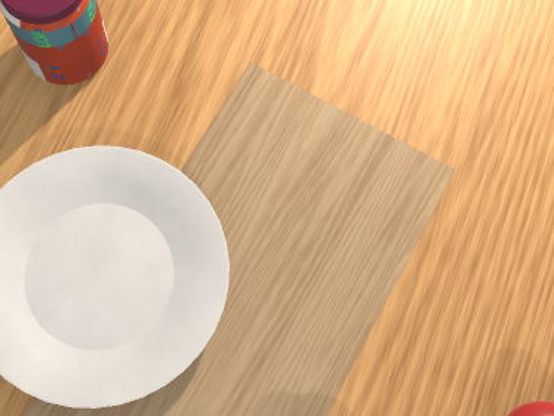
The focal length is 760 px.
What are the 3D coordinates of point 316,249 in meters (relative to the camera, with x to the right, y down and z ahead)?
(0.036, 0.038, 0.706)

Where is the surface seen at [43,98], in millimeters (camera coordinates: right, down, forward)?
(-229, -108, 735)

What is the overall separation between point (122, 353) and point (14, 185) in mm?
182

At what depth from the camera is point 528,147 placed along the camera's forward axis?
75.2 cm

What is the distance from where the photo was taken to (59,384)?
639 mm

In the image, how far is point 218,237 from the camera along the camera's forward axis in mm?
681

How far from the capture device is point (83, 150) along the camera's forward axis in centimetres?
69.6

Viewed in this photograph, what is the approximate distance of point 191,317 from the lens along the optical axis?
66.6cm

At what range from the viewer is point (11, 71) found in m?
0.742

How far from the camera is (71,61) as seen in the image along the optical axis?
0.696m

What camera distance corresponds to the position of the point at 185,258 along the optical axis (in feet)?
2.255

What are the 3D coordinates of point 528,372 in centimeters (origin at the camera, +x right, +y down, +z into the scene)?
(22.0, 14.4, 68.7)

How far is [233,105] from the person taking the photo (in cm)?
74.4
